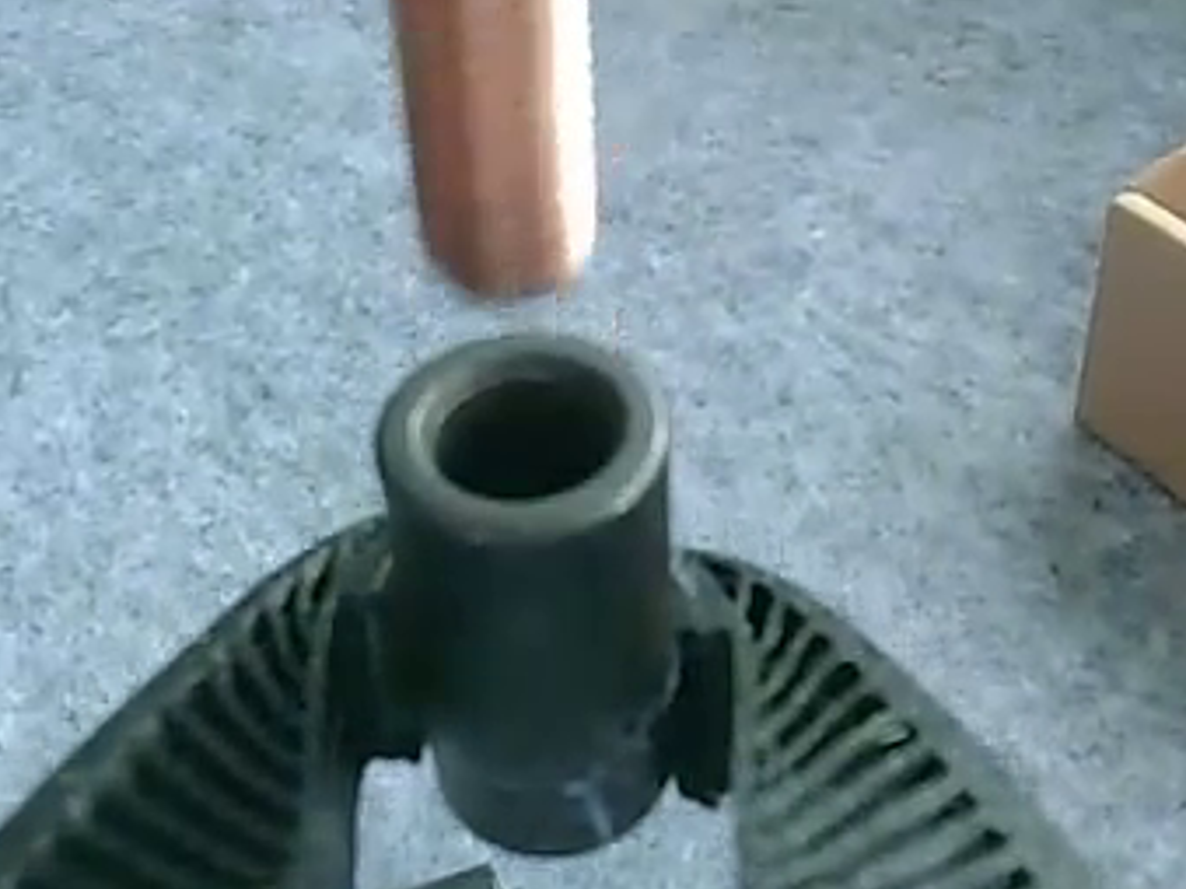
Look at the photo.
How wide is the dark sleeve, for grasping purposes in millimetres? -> 18 mm
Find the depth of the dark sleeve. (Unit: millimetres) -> 97 mm
